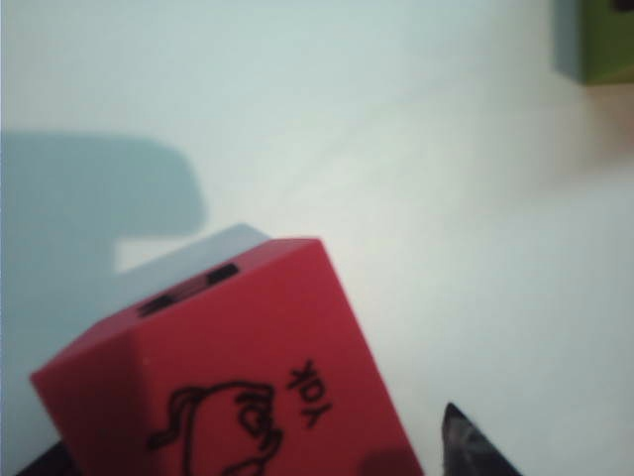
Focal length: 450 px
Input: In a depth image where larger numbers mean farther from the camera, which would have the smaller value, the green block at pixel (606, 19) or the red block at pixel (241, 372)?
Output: the red block
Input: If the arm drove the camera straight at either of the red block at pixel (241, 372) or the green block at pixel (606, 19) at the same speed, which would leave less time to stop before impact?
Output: the red block
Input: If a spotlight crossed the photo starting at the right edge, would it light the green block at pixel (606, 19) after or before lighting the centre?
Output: before
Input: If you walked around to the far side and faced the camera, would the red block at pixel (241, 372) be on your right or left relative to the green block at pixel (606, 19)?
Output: right
